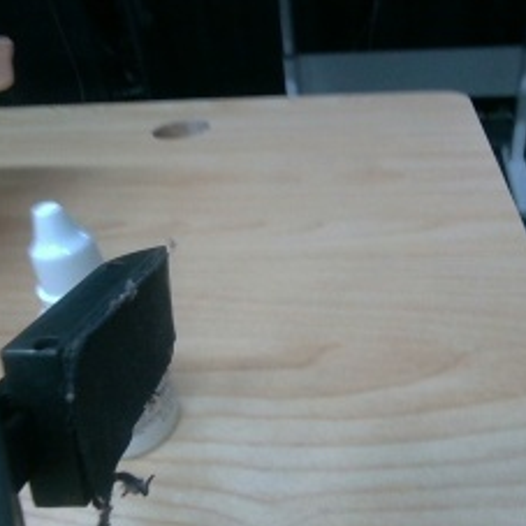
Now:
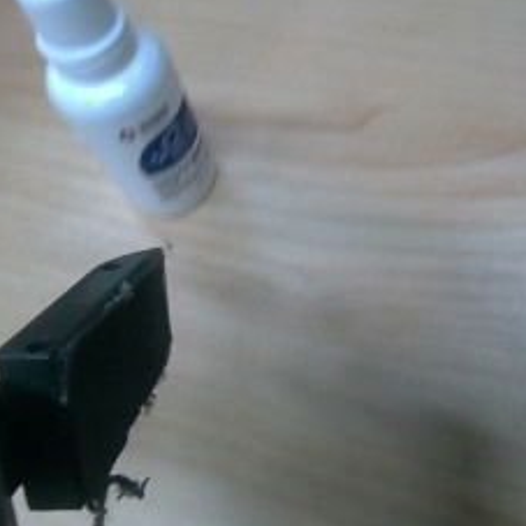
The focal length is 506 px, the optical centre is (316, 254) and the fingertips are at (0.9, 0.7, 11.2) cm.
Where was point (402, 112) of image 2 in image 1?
[346, 347]
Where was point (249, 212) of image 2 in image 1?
[211, 447]
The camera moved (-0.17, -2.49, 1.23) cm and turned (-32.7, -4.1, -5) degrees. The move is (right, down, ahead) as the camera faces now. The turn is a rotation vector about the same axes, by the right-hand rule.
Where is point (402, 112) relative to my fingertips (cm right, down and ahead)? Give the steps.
Match in image 1: (346, 347)
Lens distortion: small
With the camera's turn undone = (346, 347) rotated by (32.7, 4.1, 5) degrees = (391, 51)
Disparity in y = 51 - 112 = -61 px
Pixels from centre = 51 - 254 = -203 px
Depth = (focal length * move down - pixels from centre * move ahead) / disparity = (506 * (-2.49) - (-203) * 1.23) / (-61) = (-1259.94 - (-249.69)) / (-61) = -1010.25 / (-61) = 16.6 cm
Right of the camera = (x - centre x) * depth / focal length = (402 - 316) * 16.6 / 506 = 2.8 cm
Down from the camera = (y - centre y) * depth / focal length = (112 - 254) * 16.6 / 506 = -4.7 cm
Offset = (right, down, depth) - fingertips = (2.8, -4.7, 16.6) - (0.9, 0.7, 11.2) = (1.9, -5.4, 5.4) cm
Would closing now pinch that exact spot? no
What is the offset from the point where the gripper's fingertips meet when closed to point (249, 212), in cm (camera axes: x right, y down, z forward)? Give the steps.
Match in image 1: (211, 447)
Lens distortion: small
With the camera's turn undone = (211, 447) rotated by (32.7, 4.1, 5) degrees = (250, 140)
Disparity in y = 140 - 212 = -72 px
Pixels from centre = 140 - 254 = -114 px
Depth = (focal length * move down - pixels from centre * move ahead) / disparity = (506 * (-2.49) - (-114) * 1.23) / (-72) = (-1259.94 - (-140.22)) / (-72) = -1119.72 / (-72) = 15.6 cm
Right of the camera = (x - centre x) * depth / focal length = (249 - 316) * 15.6 / 506 = -2.1 cm
Down from the camera = (y - centre y) * depth / focal length = (212 - 254) * 15.6 / 506 = -1.3 cm
Offset = (right, down, depth) - fingertips = (-2.1, -1.3, 15.6) - (0.9, 0.7, 11.2) = (-3.0, -2.0, 4.4) cm
Would closing now pinch that exact spot? no
